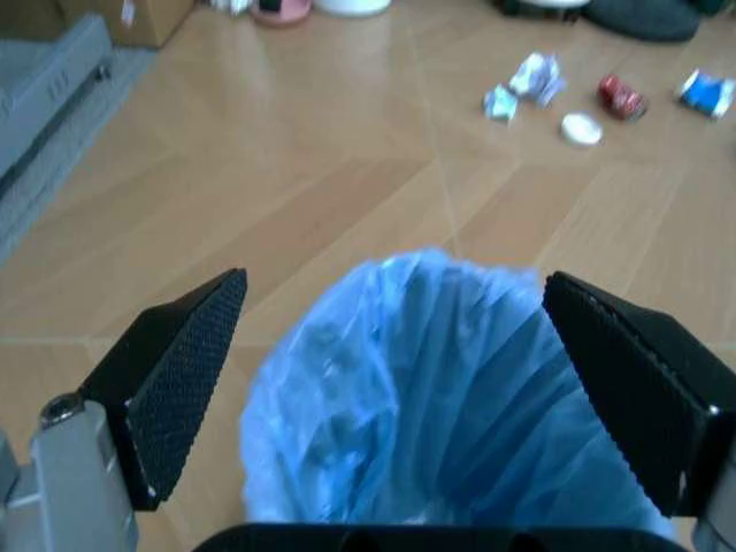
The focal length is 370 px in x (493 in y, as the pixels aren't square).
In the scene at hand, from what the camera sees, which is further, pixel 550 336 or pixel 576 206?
pixel 576 206

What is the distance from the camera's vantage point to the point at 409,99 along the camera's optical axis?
100.2 cm

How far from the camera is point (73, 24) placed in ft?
3.51

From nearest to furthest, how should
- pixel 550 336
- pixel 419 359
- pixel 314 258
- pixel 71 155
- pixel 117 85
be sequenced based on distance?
pixel 550 336 < pixel 419 359 < pixel 314 258 < pixel 71 155 < pixel 117 85

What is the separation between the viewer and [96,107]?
2.996 ft

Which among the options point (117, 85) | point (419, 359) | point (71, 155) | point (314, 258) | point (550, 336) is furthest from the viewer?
point (117, 85)

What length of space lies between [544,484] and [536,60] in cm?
96.1

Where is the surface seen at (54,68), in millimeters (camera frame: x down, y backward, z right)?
(-347, -811, -679)

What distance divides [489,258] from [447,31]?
0.88 metres

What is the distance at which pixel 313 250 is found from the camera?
0.67 m

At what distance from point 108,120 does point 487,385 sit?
0.98 metres

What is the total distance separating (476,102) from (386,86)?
247 mm

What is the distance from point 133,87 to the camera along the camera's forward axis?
97.9 cm

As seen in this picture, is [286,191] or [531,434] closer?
[531,434]

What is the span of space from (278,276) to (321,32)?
85.9 cm

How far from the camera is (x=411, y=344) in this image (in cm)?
34.3

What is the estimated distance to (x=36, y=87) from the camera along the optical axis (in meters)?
0.76

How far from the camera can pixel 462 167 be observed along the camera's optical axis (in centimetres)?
83.2

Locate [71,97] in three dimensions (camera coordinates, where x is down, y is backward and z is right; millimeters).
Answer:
(-335, -906, -716)

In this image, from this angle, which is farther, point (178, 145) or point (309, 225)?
point (178, 145)

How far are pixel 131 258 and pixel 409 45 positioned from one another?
0.96 meters

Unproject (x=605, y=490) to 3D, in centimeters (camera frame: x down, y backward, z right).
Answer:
(10.9, -25.3, 16.6)

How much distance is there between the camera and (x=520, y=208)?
0.76 meters
